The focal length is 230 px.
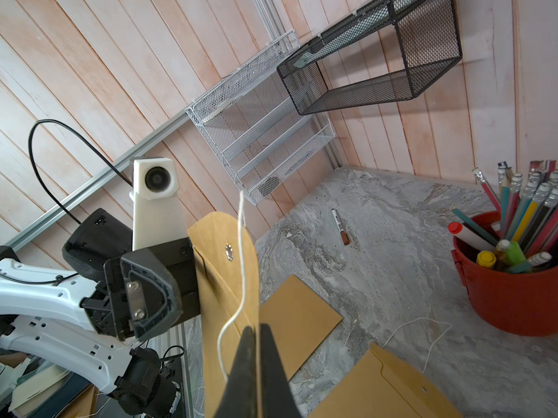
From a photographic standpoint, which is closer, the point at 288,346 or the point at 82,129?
the point at 288,346

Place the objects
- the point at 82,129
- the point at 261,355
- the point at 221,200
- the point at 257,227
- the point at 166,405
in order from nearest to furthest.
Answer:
the point at 261,355 < the point at 166,405 < the point at 82,129 < the point at 221,200 < the point at 257,227

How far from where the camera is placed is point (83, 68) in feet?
1.737

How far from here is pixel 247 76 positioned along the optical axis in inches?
23.85

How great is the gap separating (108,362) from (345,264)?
492 mm

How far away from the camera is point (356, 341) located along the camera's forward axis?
1.360ft

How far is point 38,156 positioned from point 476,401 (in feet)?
3.025

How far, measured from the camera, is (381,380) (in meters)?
0.355

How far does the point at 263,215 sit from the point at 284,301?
33.1 cm

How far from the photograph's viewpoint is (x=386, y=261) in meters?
0.497

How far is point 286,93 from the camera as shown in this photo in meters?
0.721

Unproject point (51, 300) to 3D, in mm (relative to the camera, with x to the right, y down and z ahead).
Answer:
(-297, 112, 279)

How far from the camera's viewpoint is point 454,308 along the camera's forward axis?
1.249 ft

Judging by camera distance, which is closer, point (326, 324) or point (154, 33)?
point (326, 324)

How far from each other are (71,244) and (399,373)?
444mm

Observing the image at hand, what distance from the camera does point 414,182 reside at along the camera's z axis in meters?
0.621

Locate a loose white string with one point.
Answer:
(241, 253)

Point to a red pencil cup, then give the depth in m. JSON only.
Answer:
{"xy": [516, 289], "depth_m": 0.286}

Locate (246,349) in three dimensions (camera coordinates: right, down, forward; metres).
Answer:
(-0.011, 0.044, 0.078)
